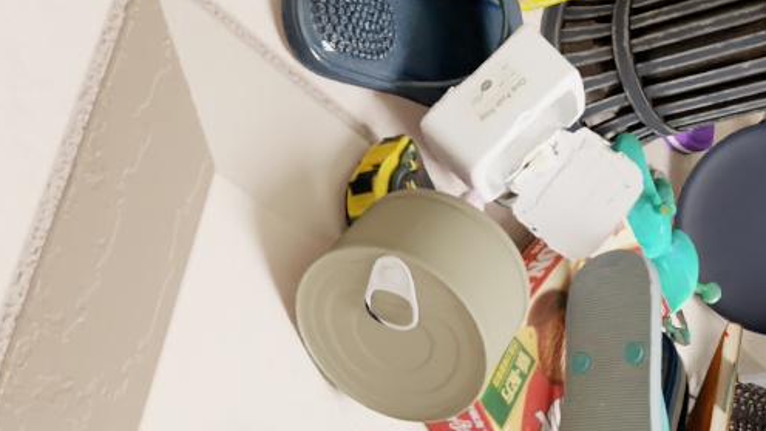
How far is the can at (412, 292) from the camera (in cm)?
87.0
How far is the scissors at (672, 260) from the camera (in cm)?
126.9
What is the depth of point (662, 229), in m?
1.15
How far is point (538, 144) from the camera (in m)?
0.94
